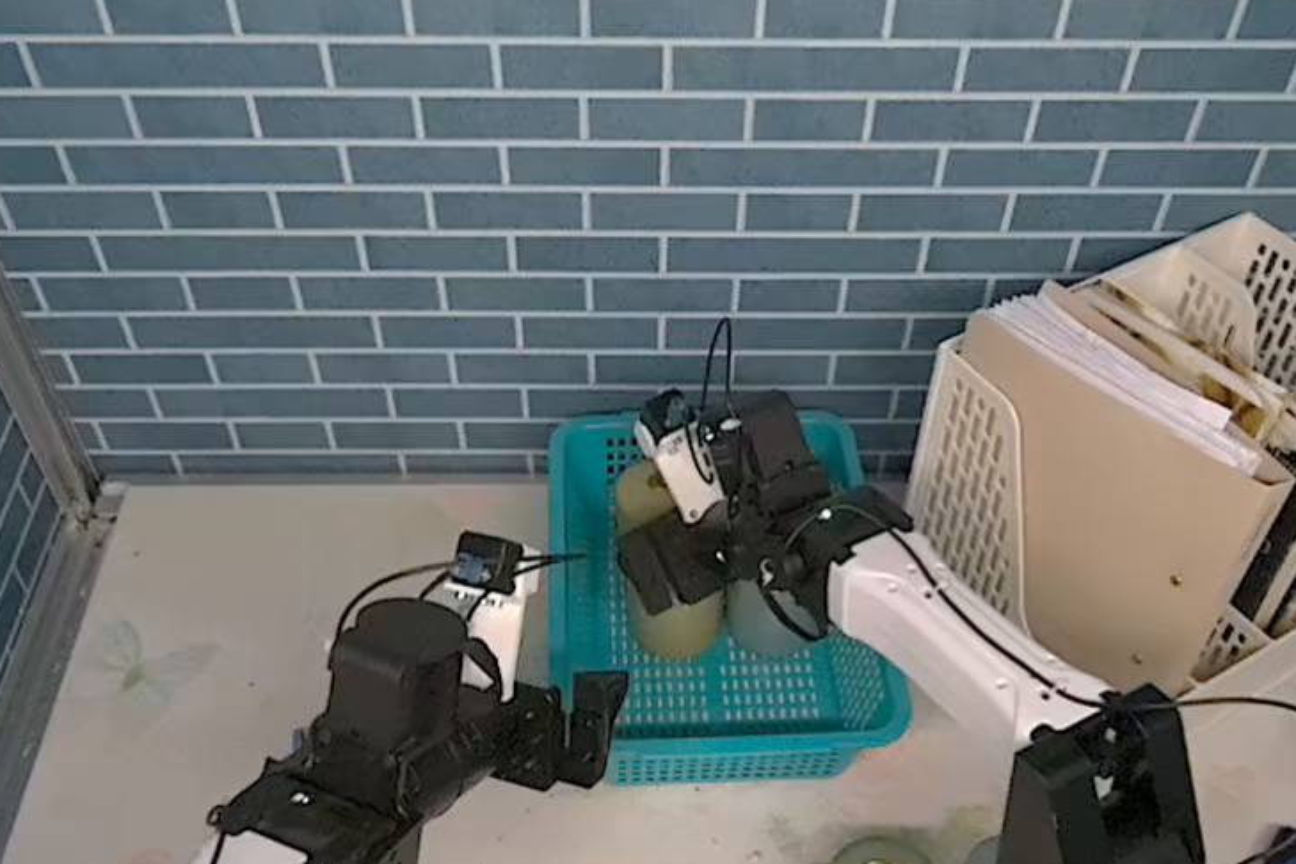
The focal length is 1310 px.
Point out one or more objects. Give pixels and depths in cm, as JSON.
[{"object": "stack of papers and booklets", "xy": [1136, 361], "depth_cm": 88.6}, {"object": "white perforated file holder", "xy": [1256, 287], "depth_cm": 108.2}, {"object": "beige folder", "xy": [1144, 534], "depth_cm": 84.0}]
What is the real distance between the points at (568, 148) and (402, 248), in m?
0.167
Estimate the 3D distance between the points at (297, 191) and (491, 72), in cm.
19.2
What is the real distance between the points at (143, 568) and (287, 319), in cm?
26.3
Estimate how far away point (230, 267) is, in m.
1.098
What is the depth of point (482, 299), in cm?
112.1
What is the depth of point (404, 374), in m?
1.181
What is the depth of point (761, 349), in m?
1.157
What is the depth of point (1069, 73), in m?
0.969
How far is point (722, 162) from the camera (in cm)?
102.4
